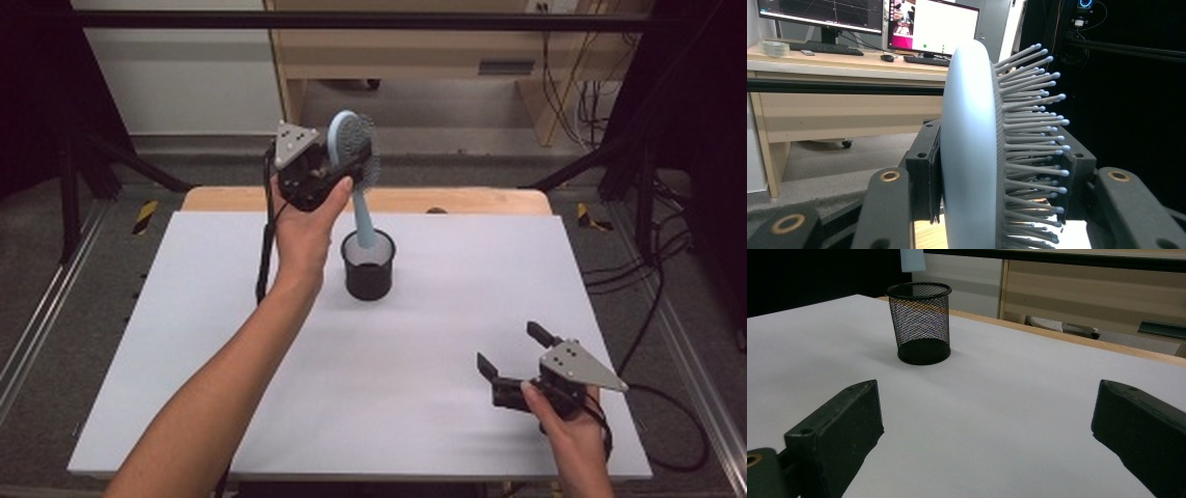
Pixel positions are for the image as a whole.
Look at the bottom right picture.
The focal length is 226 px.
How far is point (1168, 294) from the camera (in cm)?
106.3
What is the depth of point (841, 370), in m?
0.307
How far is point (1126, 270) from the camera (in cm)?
109.5
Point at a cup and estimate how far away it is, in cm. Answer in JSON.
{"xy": [920, 322], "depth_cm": 29.4}
